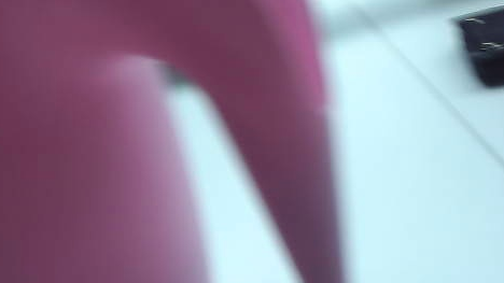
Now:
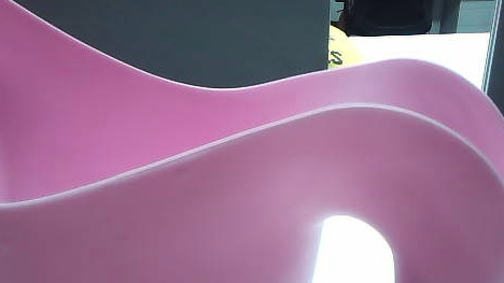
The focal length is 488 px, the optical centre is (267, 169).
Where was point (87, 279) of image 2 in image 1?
out of view
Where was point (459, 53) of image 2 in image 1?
out of view
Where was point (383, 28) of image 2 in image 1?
out of view
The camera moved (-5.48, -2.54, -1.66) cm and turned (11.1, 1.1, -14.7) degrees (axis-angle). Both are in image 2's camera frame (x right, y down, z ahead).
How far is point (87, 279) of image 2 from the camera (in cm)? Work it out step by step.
In image 1: out of view, so can't triangulate
Estimated depth ≈ 14.1 cm
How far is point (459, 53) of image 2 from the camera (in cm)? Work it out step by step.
In image 1: out of view, so can't triangulate
Estimated depth ≈ 108.9 cm
